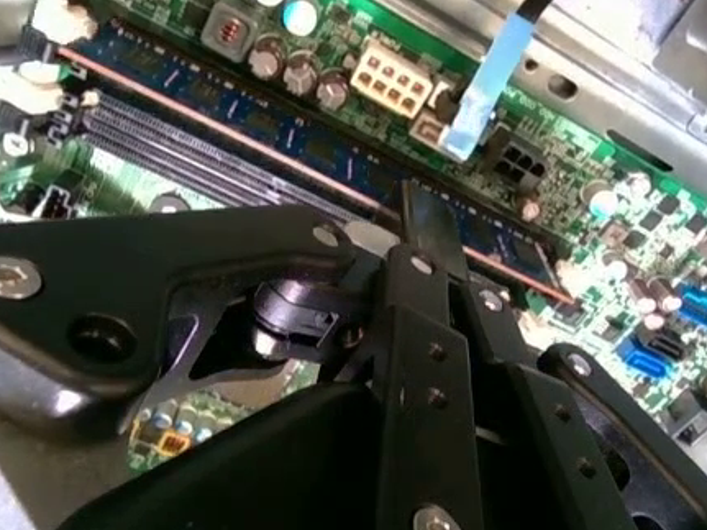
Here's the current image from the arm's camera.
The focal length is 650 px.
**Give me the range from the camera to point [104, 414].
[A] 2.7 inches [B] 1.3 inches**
A

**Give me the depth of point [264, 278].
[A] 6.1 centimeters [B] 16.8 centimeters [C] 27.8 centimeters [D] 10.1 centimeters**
D

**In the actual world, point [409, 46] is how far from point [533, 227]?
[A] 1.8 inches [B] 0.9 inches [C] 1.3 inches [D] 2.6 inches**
D

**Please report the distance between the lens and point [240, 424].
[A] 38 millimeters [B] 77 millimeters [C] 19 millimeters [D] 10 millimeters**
B

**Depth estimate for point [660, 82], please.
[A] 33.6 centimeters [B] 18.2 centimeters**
B

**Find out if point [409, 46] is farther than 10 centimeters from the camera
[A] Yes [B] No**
A

